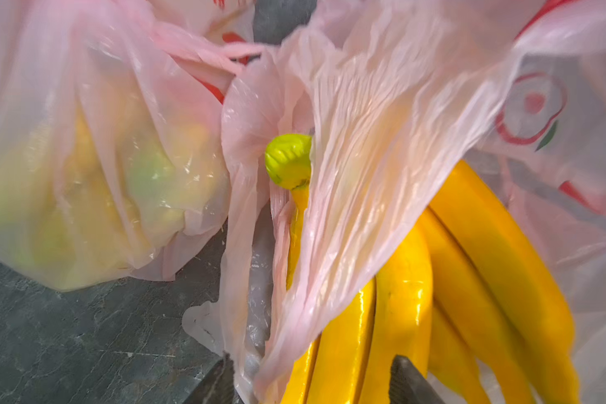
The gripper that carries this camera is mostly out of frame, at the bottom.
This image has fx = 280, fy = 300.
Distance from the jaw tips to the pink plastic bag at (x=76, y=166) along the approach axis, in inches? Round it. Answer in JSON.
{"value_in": 3}

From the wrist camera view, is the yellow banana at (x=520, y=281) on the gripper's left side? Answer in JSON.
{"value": false}

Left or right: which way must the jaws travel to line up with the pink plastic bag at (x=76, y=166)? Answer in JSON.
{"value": "left"}

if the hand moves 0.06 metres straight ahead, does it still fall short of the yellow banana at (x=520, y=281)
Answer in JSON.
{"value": false}

